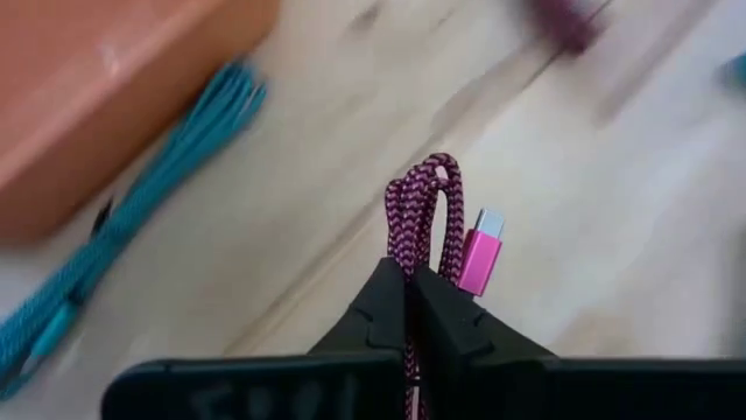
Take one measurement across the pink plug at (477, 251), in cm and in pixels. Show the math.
Actual size ≈ 1.0 cm
Edge pixels: (465, 247), (497, 258)
Apparent size = √((497 − 465)² + (258 − 247)²) = 34 px
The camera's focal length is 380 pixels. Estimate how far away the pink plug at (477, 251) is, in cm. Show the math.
Distance from the camera = focal length × actual size / apparent size = 380 × 1.0 / 34 = 11.2 cm
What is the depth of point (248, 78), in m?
0.167
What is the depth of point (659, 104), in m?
0.200
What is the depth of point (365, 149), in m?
0.178
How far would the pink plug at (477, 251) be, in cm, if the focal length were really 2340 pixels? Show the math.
Distance from the camera = focal length × actual size / apparent size = 2340 × 1.0 / 34 = 68.8 cm
